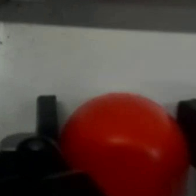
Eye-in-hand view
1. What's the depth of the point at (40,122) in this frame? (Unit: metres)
0.141 m.
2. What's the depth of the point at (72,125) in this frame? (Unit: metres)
0.150 m.
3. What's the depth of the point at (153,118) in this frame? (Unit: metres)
0.149 m.
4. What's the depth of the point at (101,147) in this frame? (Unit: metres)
0.142 m.
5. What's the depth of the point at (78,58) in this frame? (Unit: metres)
0.162 m.
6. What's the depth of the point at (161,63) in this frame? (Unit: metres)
0.159 m.
